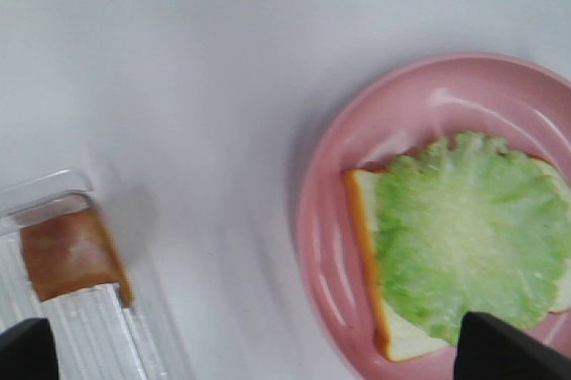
The gap between the jaw tips and the lettuce leaf seen at column 470, row 253 is about 20.3 centimetres.
